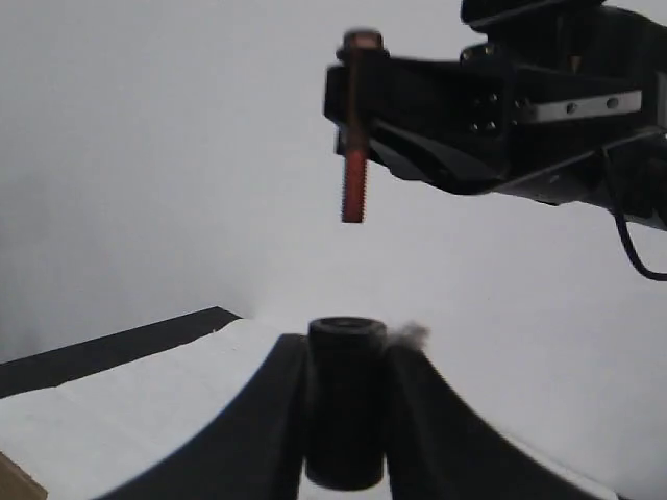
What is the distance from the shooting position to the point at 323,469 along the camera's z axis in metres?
0.104

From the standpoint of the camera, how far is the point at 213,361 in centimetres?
71.3

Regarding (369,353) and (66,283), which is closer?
(369,353)

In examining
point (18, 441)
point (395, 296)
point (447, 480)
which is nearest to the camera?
point (447, 480)

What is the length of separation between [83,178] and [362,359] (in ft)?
3.440

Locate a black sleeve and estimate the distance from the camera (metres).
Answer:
(345, 406), 0.103 metres

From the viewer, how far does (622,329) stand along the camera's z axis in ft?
2.048

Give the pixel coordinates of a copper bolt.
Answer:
(353,156)

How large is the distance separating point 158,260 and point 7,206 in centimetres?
41.7

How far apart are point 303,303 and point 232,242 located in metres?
0.167

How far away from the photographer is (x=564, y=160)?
22.8 centimetres

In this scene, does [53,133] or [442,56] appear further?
[53,133]

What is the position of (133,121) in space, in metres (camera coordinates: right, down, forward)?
(-0.367, -0.195, 0.949)

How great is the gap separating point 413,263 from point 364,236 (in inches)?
3.27

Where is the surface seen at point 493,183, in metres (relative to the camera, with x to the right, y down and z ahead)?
(0.076, -0.021, 0.246)

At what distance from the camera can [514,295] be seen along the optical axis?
674 mm

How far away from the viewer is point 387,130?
0.686 ft

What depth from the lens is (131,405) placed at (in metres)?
0.566

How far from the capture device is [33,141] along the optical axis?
3.500 feet
